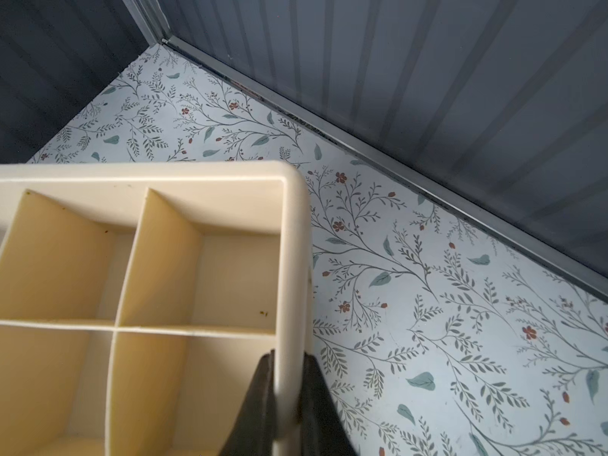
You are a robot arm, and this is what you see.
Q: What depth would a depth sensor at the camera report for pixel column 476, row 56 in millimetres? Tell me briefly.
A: About 265 mm.
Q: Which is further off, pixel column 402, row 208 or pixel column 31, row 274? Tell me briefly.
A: pixel column 402, row 208
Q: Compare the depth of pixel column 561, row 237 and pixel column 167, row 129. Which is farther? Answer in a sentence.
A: Pixel column 167, row 129 is the more distant one.
